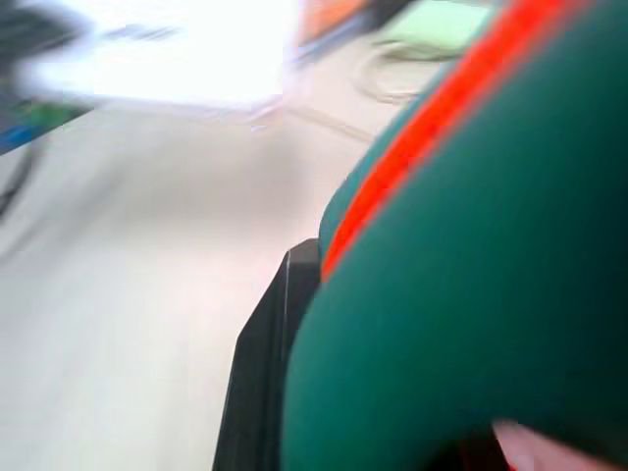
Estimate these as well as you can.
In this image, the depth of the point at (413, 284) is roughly 2.4 inches.
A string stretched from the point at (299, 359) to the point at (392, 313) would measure 0.8 inches.
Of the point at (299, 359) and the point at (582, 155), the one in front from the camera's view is the point at (582, 155).
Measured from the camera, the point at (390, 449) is 2.4 inches away.
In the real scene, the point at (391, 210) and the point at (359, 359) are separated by 1.0 inches, point to point.
